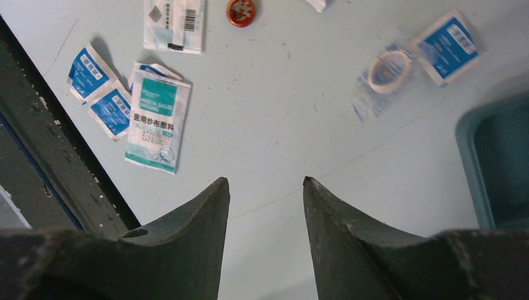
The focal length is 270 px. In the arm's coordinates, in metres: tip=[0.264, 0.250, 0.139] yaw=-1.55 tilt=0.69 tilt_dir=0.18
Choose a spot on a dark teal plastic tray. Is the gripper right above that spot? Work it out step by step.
Dark teal plastic tray: at (493, 127)
Spot straight below the gripper: (282, 142)
Gap right in the image ~ 0.189 m
Gap up in the image ~ 0.019 m
Image right, in the arm's axes = (cos(yaw), sin(yaw)) = (cos(-1.55), sin(-1.55)) = (0.021, -1.000)
Image up, in the arm's axes = (-sin(yaw), cos(yaw)) = (1.000, 0.021)
Move = gap right * image right + gap up * image up = 0.189 * (0.021, -1.000) + 0.019 * (1.000, 0.021) = (0.023, -0.189) m
Goal = tip + move = (0.264, 0.250) + (0.023, -0.189) = (0.287, 0.061) m
Length of the move = sqrt(0.023**2 + (-0.189)**2) = 0.190 m
Lined up (within 0.02 m)? 0.190 >= 0.02, so no
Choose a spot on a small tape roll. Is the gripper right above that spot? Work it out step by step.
Small tape roll: at (382, 89)
Spot straight below the gripper: (282, 142)
Gap right in the image ~ 0.087 m
Gap up in the image ~ 0.052 m
Image right, in the arm's axes = (cos(yaw), sin(yaw)) = (cos(-1.55), sin(-1.55)) = (0.021, -1.000)
Image up, in the arm's axes = (-sin(yaw), cos(yaw)) = (1.000, 0.021)
Move = gap right * image right + gap up * image up = 0.087 * (0.021, -1.000) + 0.052 * (1.000, 0.021) = (0.054, -0.086) m
Goal = tip + move = (0.264, 0.250) + (0.054, -0.086) = (0.318, 0.164) m
Length of the move = sqrt(0.054**2 + (-0.086)**2) = 0.102 m
Lined up (within 0.02 m)? 0.102 >= 0.02, so no
